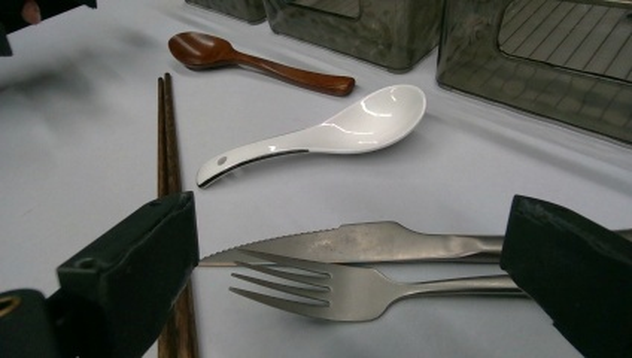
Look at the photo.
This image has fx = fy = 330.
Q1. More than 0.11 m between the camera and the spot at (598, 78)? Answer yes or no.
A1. yes

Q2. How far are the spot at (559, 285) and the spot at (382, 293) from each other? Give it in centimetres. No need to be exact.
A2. 7

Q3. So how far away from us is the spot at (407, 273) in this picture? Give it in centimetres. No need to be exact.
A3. 13

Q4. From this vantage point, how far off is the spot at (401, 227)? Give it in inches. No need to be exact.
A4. 6

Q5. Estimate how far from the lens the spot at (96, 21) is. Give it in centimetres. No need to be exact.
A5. 41

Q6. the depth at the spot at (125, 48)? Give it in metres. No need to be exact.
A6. 0.34

